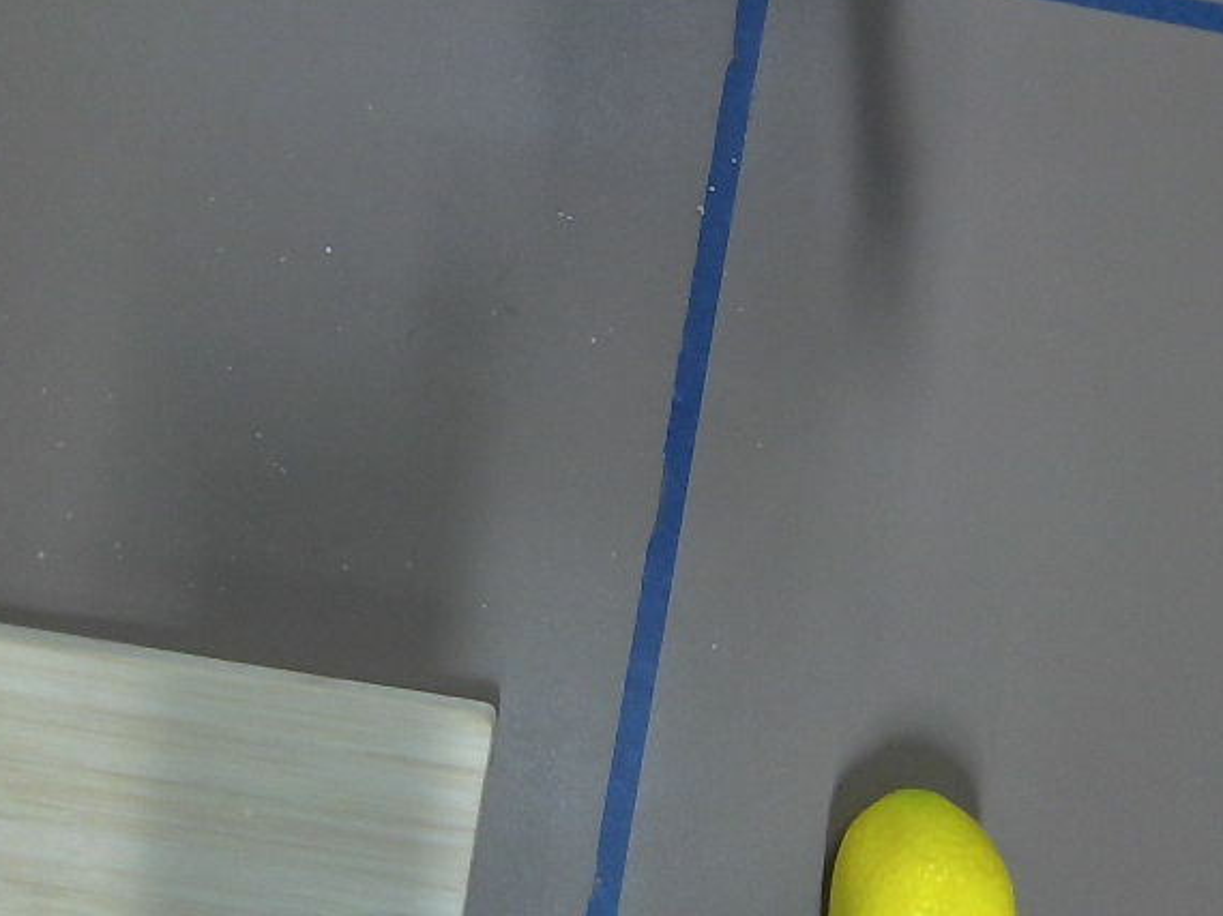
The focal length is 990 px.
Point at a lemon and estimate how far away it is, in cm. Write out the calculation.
Pixel: (915, 857)
Endpoints: (840, 852), (996, 852)
Size in pixels = 996 - 840 = 156 px
Physical size ~ 4.7 cm
Depth = focal length * physical size / size in pixels = 990 * 4.7 / 156 = 29.8 cm
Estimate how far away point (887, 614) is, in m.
0.332
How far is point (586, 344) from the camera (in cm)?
32.8
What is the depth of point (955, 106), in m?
0.334
